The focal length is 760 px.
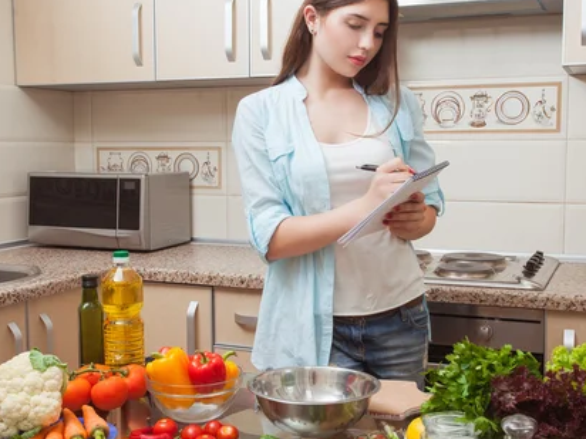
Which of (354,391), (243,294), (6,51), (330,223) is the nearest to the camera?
(354,391)

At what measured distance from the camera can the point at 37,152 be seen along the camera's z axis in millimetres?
2954

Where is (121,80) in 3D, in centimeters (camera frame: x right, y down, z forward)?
(-59, -48, 269)

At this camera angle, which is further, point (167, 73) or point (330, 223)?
point (167, 73)

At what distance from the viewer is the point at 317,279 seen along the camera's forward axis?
5.37 ft

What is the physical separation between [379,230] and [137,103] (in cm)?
167

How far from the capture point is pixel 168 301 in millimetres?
2365

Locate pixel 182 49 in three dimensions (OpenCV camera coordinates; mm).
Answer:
(-369, -572, 2588)

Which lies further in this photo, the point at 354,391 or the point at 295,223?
the point at 295,223

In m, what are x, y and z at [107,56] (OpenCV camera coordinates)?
(-0.64, -0.57, 2.70)

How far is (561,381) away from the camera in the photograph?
930mm

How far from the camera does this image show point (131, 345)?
4.30 feet

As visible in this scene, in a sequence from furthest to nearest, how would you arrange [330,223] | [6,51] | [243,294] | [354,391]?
[6,51] → [243,294] → [330,223] → [354,391]

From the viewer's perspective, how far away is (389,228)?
1634 mm

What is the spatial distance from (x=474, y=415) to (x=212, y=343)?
4.82ft

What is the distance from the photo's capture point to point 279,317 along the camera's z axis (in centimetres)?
167

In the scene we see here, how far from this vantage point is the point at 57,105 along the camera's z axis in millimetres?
3048

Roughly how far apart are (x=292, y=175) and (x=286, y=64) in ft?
0.89

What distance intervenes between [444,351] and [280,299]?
597mm

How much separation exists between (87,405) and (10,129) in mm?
1928

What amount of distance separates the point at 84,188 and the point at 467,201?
4.30 ft

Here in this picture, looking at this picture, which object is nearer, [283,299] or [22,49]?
[283,299]

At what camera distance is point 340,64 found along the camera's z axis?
1590 millimetres
